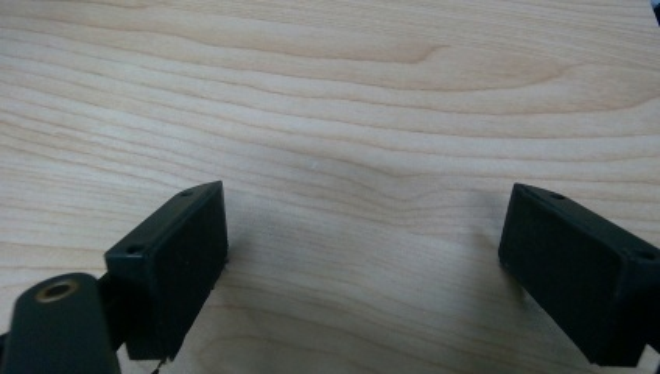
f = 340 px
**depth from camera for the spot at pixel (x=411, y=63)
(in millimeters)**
137

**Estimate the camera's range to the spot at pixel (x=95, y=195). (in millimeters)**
111

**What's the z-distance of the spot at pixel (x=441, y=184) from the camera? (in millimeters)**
112

